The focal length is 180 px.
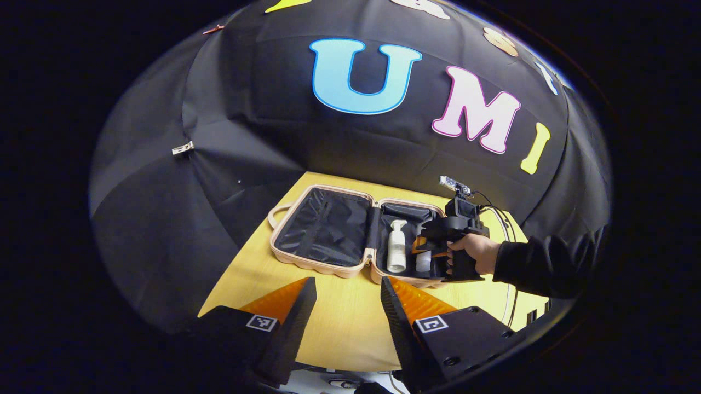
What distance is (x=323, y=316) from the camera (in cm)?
29.0

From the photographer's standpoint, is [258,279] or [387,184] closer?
[258,279]

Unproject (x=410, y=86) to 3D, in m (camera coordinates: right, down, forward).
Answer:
(0.167, -0.388, 0.404)

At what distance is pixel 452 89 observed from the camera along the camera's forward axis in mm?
386

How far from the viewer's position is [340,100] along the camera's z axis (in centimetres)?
45.2

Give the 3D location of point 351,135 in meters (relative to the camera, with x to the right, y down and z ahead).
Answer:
(-0.009, -0.246, 0.556)

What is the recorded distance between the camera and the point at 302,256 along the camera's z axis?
0.369 meters

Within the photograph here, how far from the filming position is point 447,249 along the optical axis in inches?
13.27

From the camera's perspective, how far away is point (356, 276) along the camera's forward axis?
0.391m

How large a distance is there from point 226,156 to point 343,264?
2.030 ft

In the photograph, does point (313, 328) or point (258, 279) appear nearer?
point (313, 328)

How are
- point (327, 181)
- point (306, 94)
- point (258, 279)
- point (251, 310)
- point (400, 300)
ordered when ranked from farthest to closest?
point (327, 181), point (306, 94), point (258, 279), point (400, 300), point (251, 310)

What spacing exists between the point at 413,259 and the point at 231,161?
2.462ft

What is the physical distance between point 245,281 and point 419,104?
726 mm

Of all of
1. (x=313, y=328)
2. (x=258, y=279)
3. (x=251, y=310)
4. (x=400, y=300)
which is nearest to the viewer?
(x=251, y=310)

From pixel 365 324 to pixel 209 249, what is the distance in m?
0.662

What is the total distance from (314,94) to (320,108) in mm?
56

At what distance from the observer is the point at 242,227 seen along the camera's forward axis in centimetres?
67.2

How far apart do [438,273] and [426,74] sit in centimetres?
64.0

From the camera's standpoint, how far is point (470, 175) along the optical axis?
2.008 feet

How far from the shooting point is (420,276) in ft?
1.221

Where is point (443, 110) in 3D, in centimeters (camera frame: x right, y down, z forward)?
(28.3, -32.5, 44.4)

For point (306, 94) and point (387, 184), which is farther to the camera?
point (387, 184)
